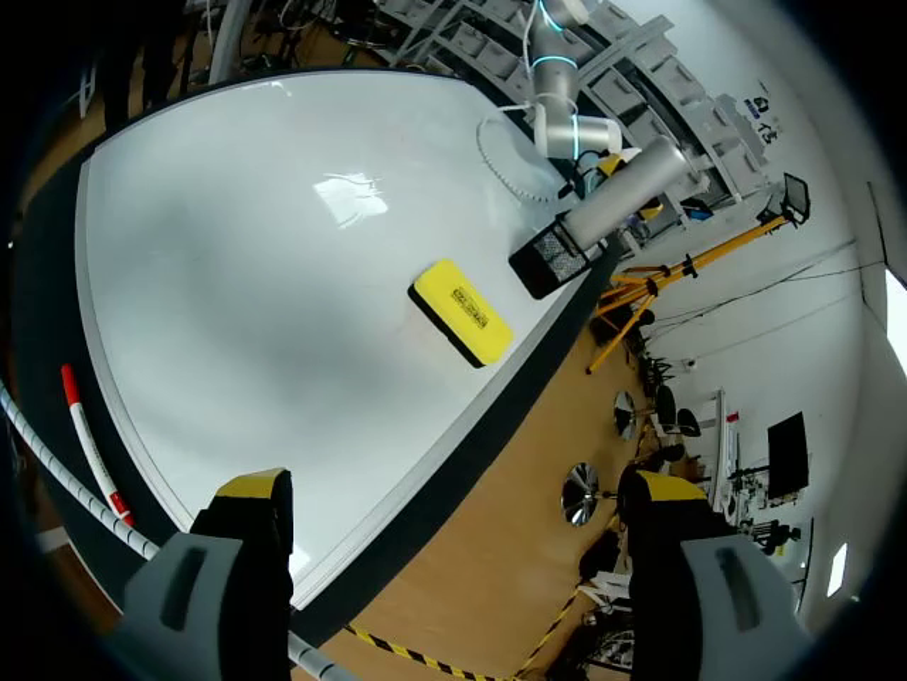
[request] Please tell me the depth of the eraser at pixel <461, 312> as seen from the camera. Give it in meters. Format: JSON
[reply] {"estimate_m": 0.281}
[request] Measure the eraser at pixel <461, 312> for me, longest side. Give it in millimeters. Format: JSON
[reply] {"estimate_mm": 113}
